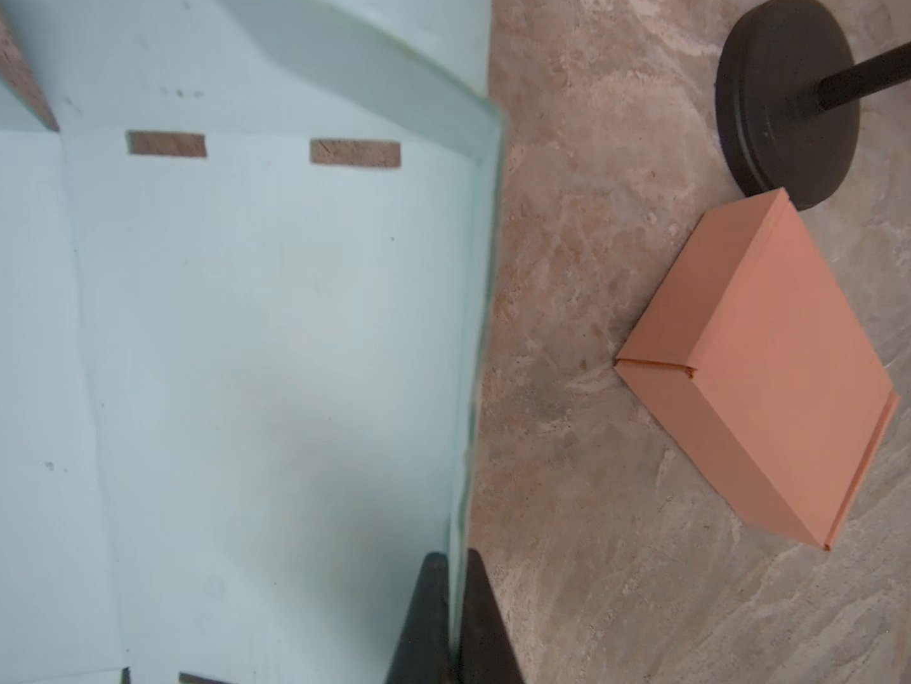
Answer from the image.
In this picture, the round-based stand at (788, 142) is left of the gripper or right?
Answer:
Right
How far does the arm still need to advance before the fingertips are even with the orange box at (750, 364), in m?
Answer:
0.108 m
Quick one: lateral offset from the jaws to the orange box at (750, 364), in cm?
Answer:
Right by 14.6 cm
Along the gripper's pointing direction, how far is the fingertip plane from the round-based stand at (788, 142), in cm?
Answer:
20.0 cm
